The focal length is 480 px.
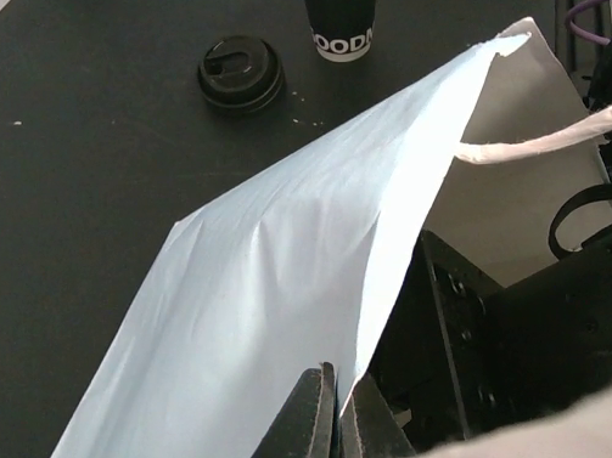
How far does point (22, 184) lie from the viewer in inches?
19.18

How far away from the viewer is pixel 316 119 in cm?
48.5

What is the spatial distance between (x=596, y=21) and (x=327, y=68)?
306 mm

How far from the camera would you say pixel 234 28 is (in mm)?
582

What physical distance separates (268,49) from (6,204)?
297 millimetres

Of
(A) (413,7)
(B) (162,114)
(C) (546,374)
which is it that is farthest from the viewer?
(A) (413,7)

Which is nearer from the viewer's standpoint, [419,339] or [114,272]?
[419,339]

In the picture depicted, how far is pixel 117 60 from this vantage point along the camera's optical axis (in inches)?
22.67

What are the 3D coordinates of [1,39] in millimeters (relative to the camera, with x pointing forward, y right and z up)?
(625, -387, 242)

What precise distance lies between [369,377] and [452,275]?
0.058 m

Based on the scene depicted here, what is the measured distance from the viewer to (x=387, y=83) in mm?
501

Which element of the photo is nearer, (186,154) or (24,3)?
(186,154)

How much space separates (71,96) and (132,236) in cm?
22.2

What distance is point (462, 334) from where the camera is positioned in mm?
118

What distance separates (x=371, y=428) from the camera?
0.066 m

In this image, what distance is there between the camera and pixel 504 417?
0.110 meters

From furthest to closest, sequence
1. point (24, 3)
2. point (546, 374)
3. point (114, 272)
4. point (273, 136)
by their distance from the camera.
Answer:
point (24, 3)
point (273, 136)
point (114, 272)
point (546, 374)

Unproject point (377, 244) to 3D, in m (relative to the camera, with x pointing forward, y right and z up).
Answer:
(0.104, 0.016, -0.003)

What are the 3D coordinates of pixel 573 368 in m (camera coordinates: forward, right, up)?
(0.112, 0.065, -0.034)

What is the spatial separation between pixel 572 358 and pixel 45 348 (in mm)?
394

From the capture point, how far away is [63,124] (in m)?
0.527

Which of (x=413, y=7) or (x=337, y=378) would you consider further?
(x=413, y=7)

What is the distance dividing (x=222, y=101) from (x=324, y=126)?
10.5cm
